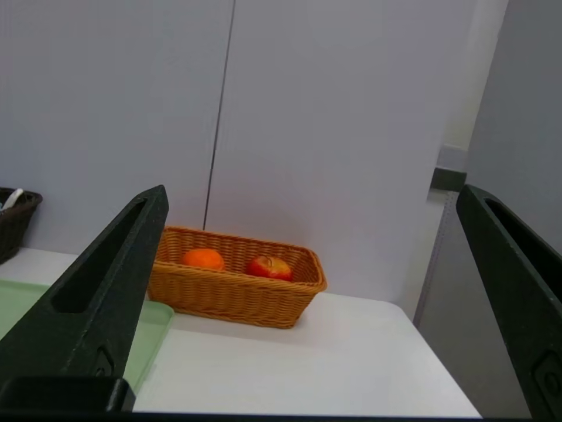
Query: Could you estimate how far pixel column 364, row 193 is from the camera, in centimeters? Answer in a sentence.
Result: The depth of pixel column 364, row 193 is 71 cm.
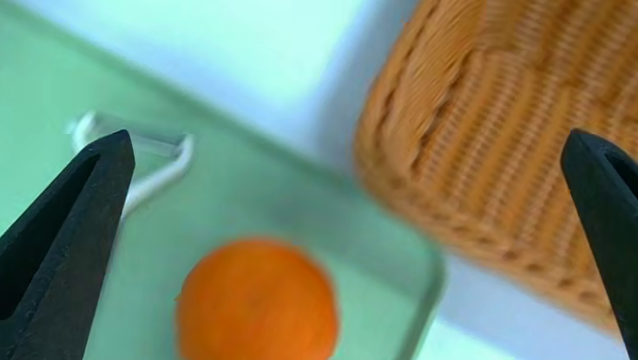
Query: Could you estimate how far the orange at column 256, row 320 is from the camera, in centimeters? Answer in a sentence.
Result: The depth of the orange at column 256, row 320 is 22 cm.
